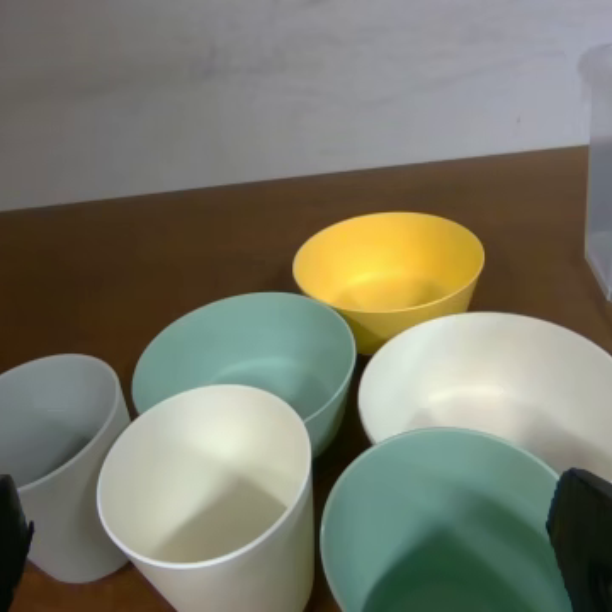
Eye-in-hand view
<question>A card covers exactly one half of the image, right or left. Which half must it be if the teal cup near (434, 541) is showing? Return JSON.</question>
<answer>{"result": "left"}</answer>
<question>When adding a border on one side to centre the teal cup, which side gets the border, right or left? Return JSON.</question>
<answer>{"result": "right"}</answer>
